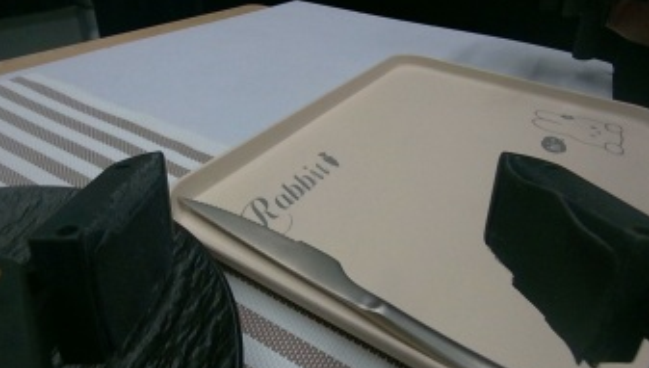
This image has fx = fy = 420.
1. Which of these two is further from the camera: the knife near [345, 282], pixel [155, 16]?
Pixel [155, 16].
2. Which of these two is further from the camera: pixel [164, 99], pixel [470, 214]?
Pixel [164, 99].
3. Which of these two is further from the camera: pixel [609, 262], pixel [584, 49]?
Pixel [584, 49].
